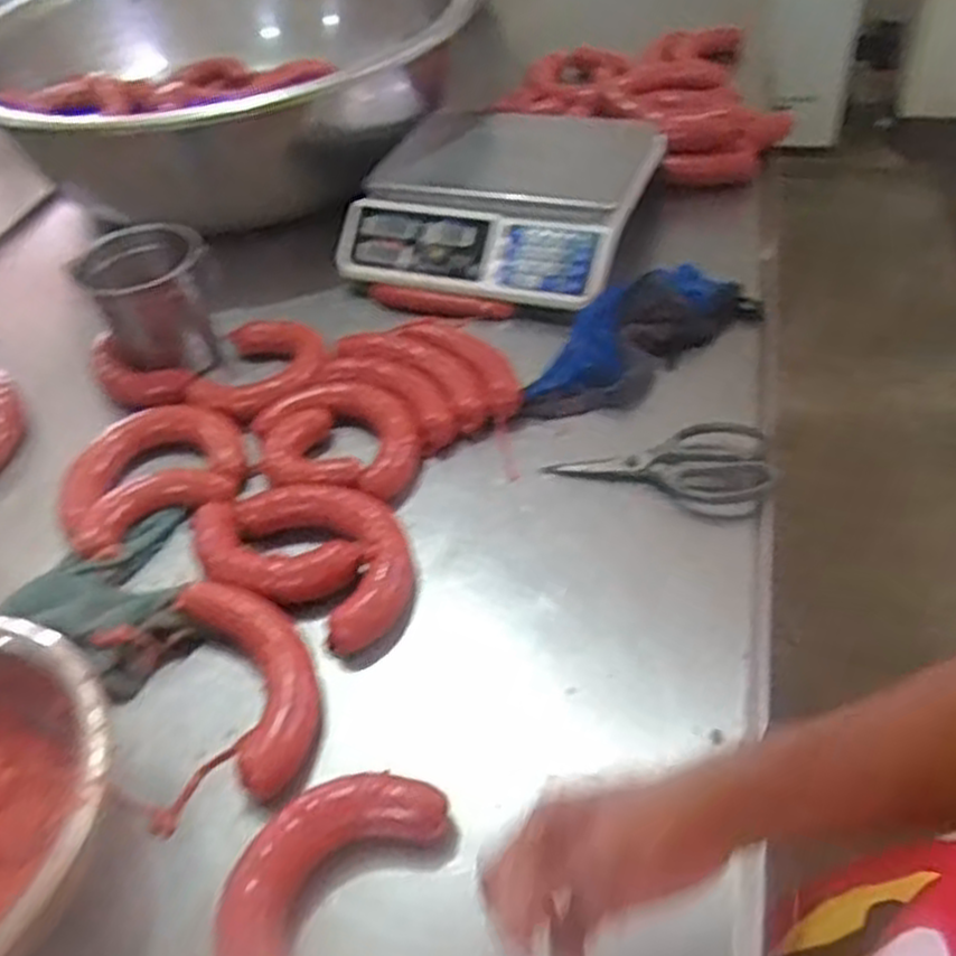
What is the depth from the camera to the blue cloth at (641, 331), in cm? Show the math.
Edge pixels: (521, 413), (720, 280)
Real span across the line of sight ≈ 25.6 cm
Span in pixels = √((720 - 521)² + (413 - 280)²) = 239 px
Focal length ≈ 870 px
Distance = focal length × real span / span in pixels = 870 × 25.6 / 239 = 93.2 cm
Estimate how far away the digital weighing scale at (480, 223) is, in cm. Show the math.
Edge pixels: (365, 180), (631, 217)
Real span across the line of sight ≈ 34.0 cm
Span in pixels = √((631 - 365)² + (217 - 180)²) = 269 px
Distance = focal length × real span / span in pixels = 870 × 34.0 / 269 = 110.0 cm
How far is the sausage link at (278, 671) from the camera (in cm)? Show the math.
Edge pixels: (196, 582), (276, 799)
Real span across the line of sight ≈ 18.3 cm
Span in pixels = √((276 - 196)² + (799 - 582)²) = 231 px
Distance = focal length × real span / span in pixels = 870 × 18.3 / 231 = 68.9 cm
